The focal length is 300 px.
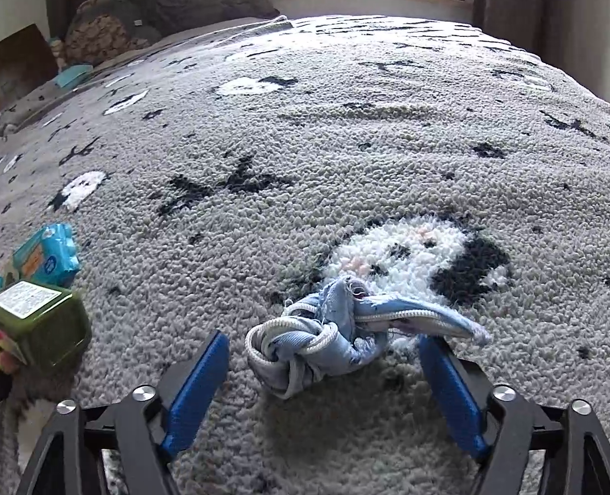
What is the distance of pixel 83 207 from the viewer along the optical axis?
0.685 ft

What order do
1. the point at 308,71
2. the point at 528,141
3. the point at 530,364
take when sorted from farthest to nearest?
the point at 308,71 → the point at 528,141 → the point at 530,364

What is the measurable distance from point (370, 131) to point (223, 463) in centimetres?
22.9

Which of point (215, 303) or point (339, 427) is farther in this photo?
point (215, 303)

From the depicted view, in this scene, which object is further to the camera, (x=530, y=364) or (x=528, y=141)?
(x=528, y=141)

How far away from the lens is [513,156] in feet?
0.61

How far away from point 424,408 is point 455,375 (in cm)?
2.9

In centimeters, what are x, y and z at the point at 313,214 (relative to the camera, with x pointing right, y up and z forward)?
(0.4, 1.8, 16.5)

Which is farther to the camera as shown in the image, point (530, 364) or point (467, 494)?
point (530, 364)

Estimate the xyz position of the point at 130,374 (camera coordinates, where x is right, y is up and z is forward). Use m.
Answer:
(-0.083, -0.059, 0.114)

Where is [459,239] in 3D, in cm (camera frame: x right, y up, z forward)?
(8.0, 0.4, 14.1)

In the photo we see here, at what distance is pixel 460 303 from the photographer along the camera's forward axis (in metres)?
0.12

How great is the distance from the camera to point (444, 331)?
9.2 cm

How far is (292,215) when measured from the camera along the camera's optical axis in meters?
0.16

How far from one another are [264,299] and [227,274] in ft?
0.08

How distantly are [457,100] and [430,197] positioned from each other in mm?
176

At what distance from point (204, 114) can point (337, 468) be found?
313 millimetres

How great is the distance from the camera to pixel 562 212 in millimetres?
145

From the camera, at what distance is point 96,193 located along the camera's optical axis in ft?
0.71

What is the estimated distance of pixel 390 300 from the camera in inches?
4.07

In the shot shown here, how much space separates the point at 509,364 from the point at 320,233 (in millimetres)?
111

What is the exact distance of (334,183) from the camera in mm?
179

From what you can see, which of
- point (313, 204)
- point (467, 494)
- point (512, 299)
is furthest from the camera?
point (313, 204)
